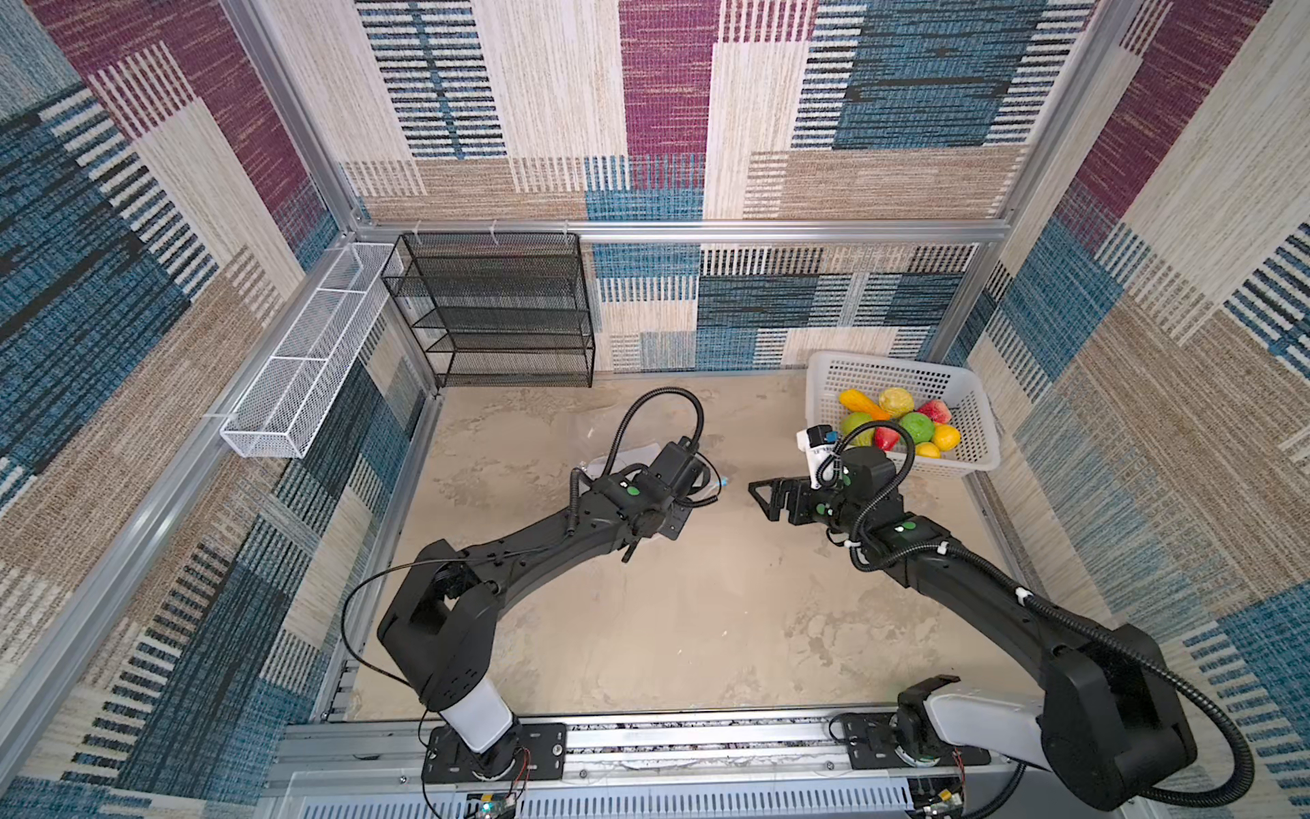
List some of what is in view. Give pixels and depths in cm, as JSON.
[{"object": "yellow lemon toy", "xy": [945, 437], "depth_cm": 104.2}, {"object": "white wire mesh tray", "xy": [285, 408], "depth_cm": 71.9}, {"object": "black wire shelf rack", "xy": [487, 309], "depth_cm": 111.5}]
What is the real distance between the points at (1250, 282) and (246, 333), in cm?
123.5
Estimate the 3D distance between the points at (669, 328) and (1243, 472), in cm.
90.6
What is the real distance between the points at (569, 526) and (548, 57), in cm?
67.3
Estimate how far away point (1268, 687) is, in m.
0.57
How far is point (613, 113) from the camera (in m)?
0.81
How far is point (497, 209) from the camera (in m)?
0.94
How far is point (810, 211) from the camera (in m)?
0.96
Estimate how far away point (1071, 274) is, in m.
0.82
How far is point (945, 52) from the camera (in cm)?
76.0
